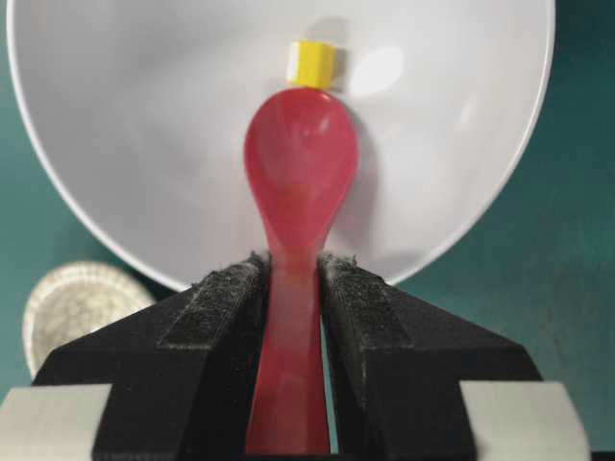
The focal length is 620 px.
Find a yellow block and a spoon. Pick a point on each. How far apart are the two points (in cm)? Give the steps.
Yellow block: at (312, 64), depth ~ 21.5 cm
Spoon: at (300, 173), depth ~ 20.6 cm
Gap across the image ~ 3.9 cm
Depth gap = 21.5 - 20.6 = 0.9 cm
Total distance = sqrt(gap across the image**2 + depth gap**2) = sqrt(3.9**2 + 0.9**2) = 4.0 cm
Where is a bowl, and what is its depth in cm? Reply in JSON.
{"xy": [145, 144], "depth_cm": 21.7}
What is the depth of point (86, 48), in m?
0.198
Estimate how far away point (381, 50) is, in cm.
21.8
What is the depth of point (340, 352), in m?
0.109
